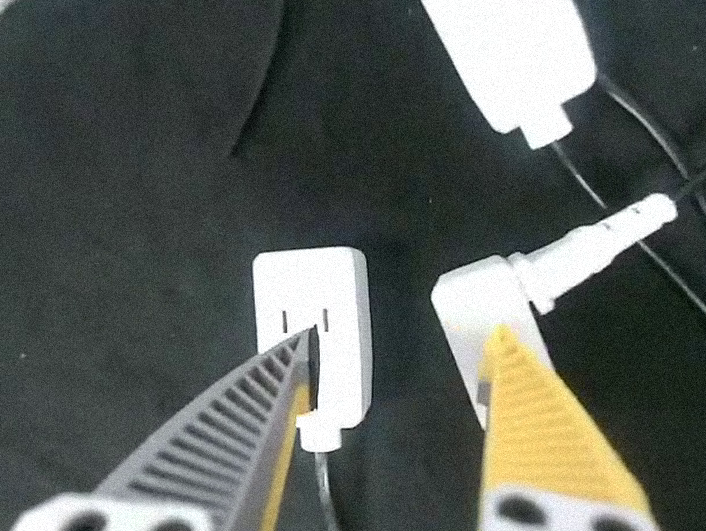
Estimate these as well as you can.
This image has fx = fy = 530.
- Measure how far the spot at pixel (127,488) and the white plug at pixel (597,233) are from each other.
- 4.4 inches
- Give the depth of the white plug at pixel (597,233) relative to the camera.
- 5.0 inches
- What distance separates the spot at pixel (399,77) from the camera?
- 6.4 inches
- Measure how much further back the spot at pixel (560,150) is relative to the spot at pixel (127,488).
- 2.9 inches
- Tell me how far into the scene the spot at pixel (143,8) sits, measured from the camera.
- 7.0 inches
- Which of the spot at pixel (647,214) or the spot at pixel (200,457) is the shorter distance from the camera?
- the spot at pixel (200,457)
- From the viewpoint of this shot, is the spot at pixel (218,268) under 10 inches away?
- yes
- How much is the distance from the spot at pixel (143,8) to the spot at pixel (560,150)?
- 5.6 inches
